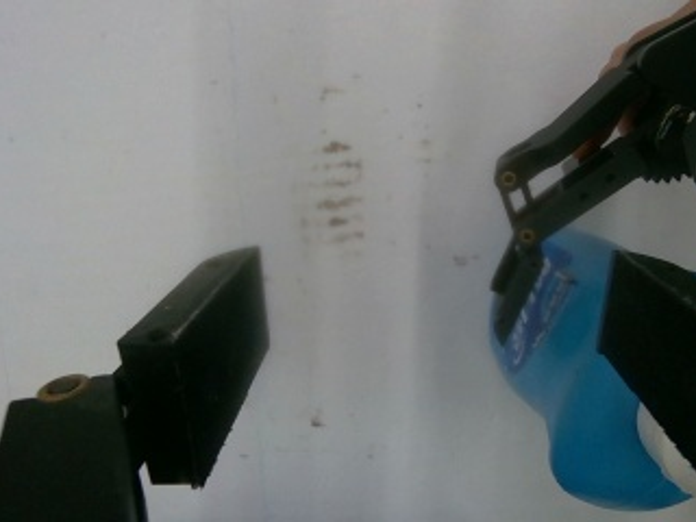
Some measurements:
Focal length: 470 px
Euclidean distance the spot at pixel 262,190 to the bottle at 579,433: 22.5 centimeters
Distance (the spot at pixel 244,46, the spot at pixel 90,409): 26.9 centimeters
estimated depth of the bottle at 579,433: 14.1 centimeters
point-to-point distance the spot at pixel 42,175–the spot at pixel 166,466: 30.8 centimeters
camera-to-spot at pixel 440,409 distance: 30.3 centimeters
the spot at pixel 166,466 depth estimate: 7.8 centimeters
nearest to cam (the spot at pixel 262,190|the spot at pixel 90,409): the spot at pixel 90,409
